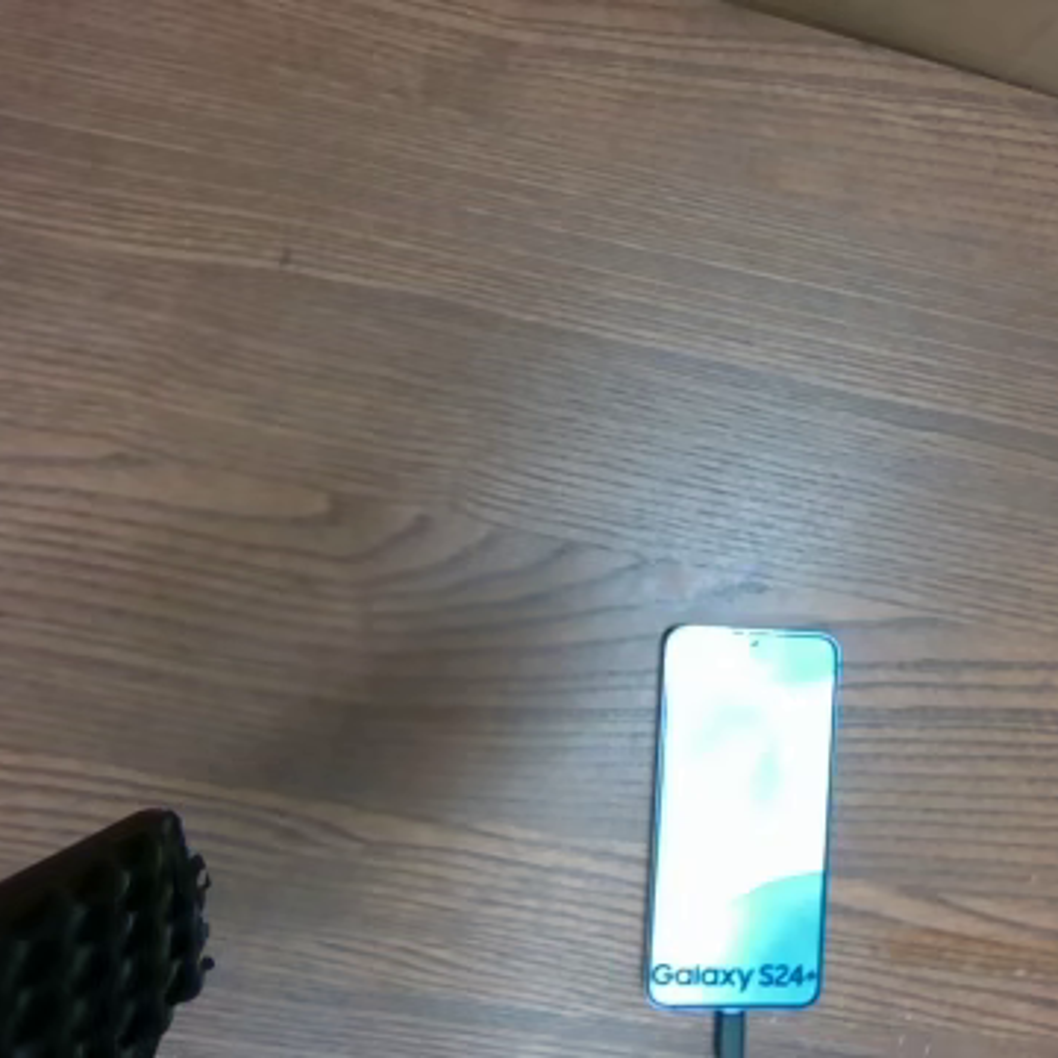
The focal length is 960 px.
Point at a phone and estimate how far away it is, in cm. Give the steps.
Position in the image: (750, 677)
Endpoints: (653, 814), (826, 824)
Apparent size = √((826 − 653)² + (824 − 814)²) = 173 px
Actual size ≈ 7.4 cm
Distance from the camera = focal length × actual size ÷ apparent size = 960 × 7.4 ÷ 173 = 41.1 cm
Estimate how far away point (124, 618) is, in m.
0.375
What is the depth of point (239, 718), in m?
0.379
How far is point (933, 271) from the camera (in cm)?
43.6
